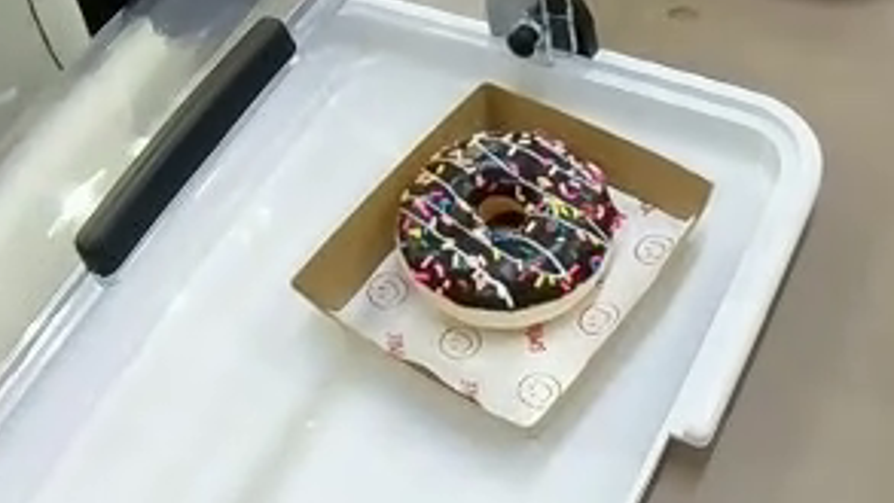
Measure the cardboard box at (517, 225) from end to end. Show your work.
True size ≈ 13.8 cm
Edges: (411, 364), (595, 125)
Apparent size = √((595 − 411)² + (364 − 125)²) = 302 px
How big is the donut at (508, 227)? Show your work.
True size ≈ 9.4 cm
Edges: (398, 228), (617, 228)
Apparent size = 617 − 398 = 219 px
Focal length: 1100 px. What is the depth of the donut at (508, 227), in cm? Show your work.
Distance = focal length × true size / apparent size = 1100 × 9.4 / 219 = 47.2 cm
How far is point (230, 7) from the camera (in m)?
0.347
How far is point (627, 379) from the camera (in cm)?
45.3
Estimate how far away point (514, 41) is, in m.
0.526
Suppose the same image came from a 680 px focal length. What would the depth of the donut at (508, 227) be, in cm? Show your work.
Distance = focal length × true size / apparent size = 680 × 9.4 / 219 = 29.2 cm
